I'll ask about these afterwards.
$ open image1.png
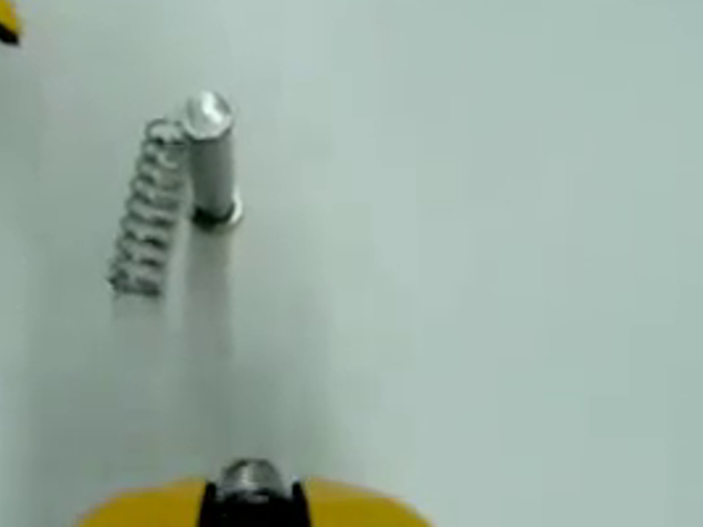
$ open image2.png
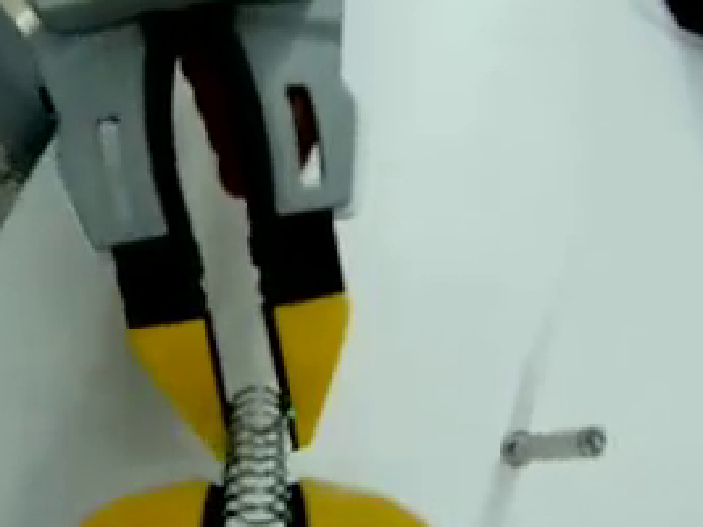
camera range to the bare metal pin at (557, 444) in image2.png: 7.7 inches
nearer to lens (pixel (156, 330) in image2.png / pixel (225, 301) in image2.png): Pixel (156, 330) in image2.png
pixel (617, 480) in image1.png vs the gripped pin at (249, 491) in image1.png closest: The gripped pin at (249, 491) in image1.png
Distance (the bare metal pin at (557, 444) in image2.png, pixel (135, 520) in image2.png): 6.5 inches
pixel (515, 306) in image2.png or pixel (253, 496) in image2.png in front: Pixel (253, 496) in image2.png
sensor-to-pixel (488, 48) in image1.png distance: 7.9 inches
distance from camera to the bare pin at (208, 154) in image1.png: 4.6 inches
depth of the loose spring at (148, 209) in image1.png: 6.1 inches
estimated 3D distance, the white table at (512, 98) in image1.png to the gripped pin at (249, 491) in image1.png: 6.4 inches
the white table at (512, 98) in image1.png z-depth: 7.8 inches
